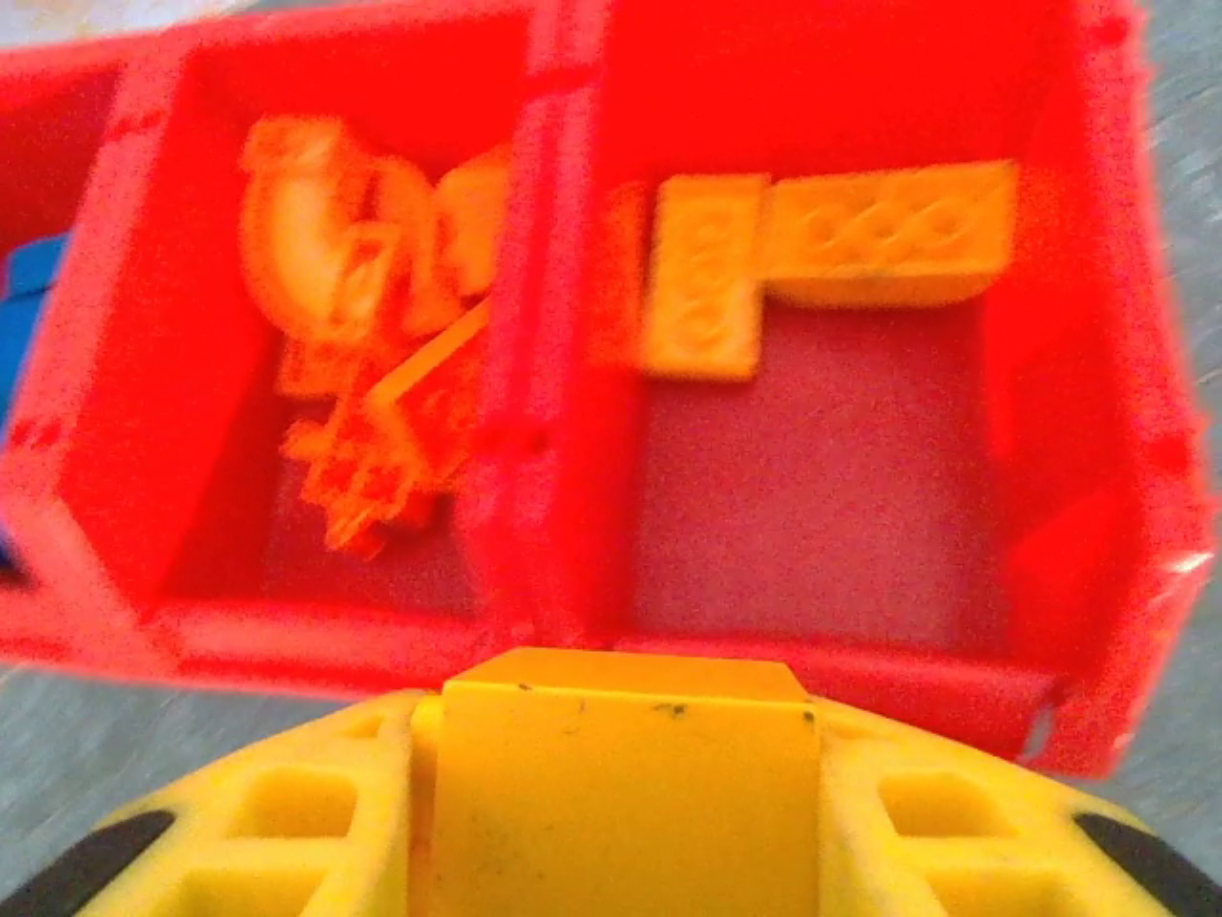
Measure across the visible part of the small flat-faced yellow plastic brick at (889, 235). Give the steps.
Actual span ≈ 3.7 cm
Edges: (885, 173), (894, 305)
Apparent span = sqrt((894 - 885)^2 + (305 - 173)^2) = 132 px
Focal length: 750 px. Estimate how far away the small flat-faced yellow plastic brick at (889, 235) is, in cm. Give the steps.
Depth = focal length * actual span / apparent span = 750 * 3.7 / 132 = 21.0 cm
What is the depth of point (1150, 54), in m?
0.23
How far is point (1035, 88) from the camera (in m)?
0.17
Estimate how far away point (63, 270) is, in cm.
19.1
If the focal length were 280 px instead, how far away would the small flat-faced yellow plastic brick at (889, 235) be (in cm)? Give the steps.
Depth = focal length * actual span / apparent span = 280 * 3.7 / 132 = 7.8 cm
